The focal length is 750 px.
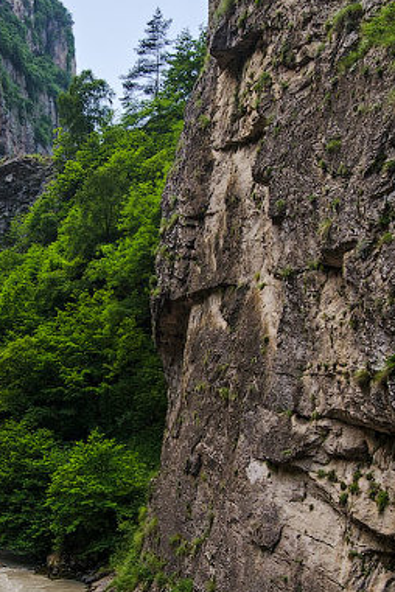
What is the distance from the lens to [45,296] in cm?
2929

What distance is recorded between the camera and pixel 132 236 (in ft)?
87.3

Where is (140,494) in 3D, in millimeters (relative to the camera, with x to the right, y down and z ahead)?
(-1525, 5360, 19612)

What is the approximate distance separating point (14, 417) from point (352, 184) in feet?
57.2

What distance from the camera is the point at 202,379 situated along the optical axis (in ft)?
51.5

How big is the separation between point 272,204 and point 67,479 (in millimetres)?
10547

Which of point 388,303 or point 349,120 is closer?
point 388,303

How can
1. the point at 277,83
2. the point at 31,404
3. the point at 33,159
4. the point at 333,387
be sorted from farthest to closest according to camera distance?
1. the point at 33,159
2. the point at 31,404
3. the point at 277,83
4. the point at 333,387

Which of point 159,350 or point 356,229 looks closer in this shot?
point 356,229

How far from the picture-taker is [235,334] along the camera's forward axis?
14586mm

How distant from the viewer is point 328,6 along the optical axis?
1314 cm

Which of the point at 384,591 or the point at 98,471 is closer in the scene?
the point at 384,591

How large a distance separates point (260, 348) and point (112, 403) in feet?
36.4

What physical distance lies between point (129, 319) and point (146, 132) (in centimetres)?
1475

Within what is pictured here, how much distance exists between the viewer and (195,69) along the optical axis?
34376 mm

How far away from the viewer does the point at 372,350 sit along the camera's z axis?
32.4 ft

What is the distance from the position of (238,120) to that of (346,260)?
6355mm

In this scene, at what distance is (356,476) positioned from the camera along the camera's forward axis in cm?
990

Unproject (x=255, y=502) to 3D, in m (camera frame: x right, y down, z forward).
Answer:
(0.96, 3.40, 12.06)

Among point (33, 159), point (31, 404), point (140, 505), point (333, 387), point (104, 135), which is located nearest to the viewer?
point (333, 387)

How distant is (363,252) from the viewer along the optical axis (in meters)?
10.4

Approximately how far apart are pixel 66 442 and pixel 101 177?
39.0 feet

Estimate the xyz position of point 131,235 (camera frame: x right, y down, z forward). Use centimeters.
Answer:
(-243, -216, 2747)
